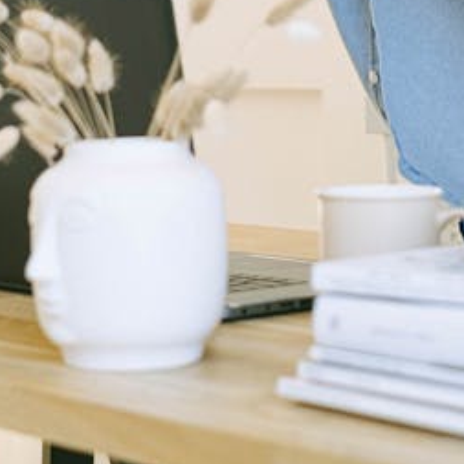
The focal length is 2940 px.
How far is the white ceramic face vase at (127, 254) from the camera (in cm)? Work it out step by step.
Edges: (127, 138), (127, 372)
Actual size ≈ 13.5 cm
Size in the image = 372 - 138 = 234 px
Depth = focal length × actual size / size in the image = 2940 × 13.5 / 234 = 169.6 cm
